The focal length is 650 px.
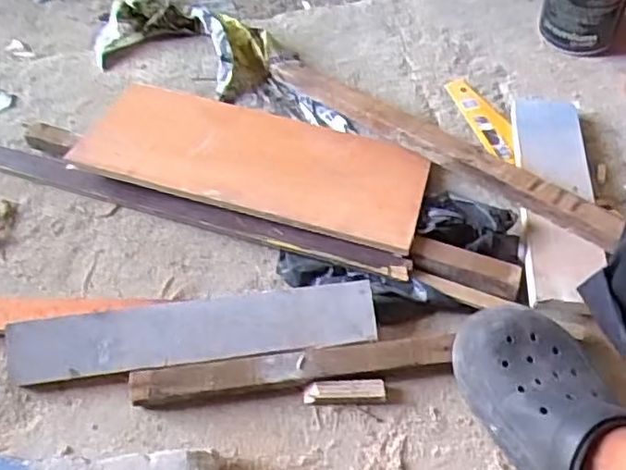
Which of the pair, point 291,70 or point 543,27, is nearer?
point 291,70

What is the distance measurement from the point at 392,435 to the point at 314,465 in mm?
79

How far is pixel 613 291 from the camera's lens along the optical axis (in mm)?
523

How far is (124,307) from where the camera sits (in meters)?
0.648

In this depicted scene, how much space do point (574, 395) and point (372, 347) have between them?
0.187 m

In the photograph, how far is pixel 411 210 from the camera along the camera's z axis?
0.719 m

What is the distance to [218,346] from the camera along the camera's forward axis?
25.18 inches

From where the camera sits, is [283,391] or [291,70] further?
[291,70]

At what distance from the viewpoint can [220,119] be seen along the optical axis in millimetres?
800

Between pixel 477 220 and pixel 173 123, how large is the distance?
37.2 cm

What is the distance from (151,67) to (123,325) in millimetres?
407

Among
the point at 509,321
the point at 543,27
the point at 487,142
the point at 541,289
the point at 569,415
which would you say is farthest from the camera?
the point at 543,27

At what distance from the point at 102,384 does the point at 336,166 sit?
35.0 centimetres

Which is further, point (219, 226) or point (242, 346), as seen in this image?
point (219, 226)

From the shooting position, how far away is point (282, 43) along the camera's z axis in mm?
907

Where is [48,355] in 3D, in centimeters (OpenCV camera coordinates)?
(-25.4, 11.6, 62.3)

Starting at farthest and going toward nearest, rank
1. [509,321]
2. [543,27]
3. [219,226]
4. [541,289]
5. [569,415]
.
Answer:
[543,27] > [219,226] > [541,289] > [509,321] > [569,415]

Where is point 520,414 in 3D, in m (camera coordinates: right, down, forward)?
(0.179, 0.156, 0.561)

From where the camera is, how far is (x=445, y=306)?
679mm

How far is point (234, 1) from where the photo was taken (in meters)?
1.031

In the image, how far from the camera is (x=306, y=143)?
0.792 meters

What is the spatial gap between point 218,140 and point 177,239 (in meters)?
0.129

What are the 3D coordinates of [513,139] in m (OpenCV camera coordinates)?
(0.253, -0.121, 0.816)
